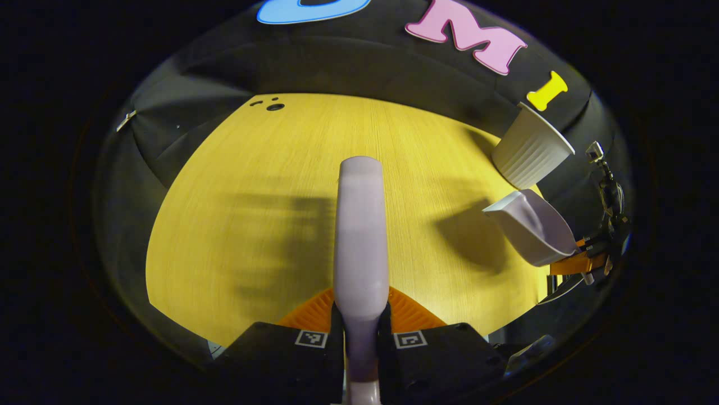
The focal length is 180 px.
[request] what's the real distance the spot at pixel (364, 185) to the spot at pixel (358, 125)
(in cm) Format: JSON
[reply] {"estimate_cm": 33.7}
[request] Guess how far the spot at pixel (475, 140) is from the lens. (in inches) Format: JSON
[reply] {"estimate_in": 19.1}
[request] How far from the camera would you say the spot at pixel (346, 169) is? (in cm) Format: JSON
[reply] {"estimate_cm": 12.6}
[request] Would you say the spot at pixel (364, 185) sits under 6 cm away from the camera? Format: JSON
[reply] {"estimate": false}
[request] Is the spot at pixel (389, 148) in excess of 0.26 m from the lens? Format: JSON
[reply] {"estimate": true}
